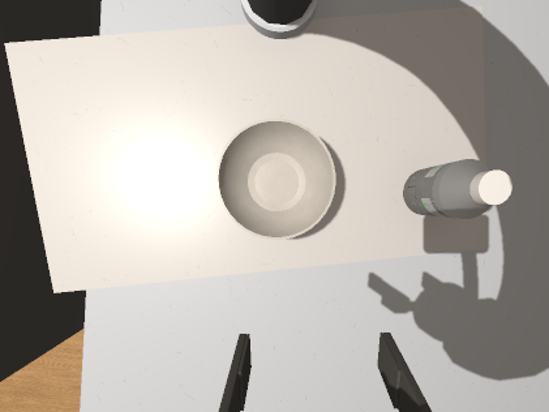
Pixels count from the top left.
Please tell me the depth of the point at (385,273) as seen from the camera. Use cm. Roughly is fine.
It's roughly 40 centimetres from the lens.

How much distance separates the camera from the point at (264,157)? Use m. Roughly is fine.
About 0.40 metres from the camera.

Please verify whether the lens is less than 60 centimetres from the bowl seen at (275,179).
Yes.

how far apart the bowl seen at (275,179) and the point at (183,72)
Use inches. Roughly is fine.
Roughly 7 inches.

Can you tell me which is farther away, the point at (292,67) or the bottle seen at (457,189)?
The point at (292,67) is farther.

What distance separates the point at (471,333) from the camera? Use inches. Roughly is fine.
16 inches from the camera.

